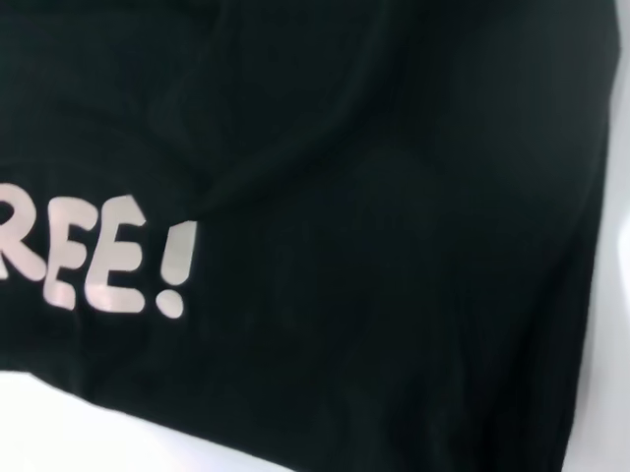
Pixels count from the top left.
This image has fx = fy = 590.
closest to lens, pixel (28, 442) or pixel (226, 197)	Pixel (226, 197).
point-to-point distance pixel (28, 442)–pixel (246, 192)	191 millimetres.
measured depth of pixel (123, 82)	302 millimetres.
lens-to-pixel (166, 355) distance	284 millimetres.
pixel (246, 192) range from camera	272 millimetres.
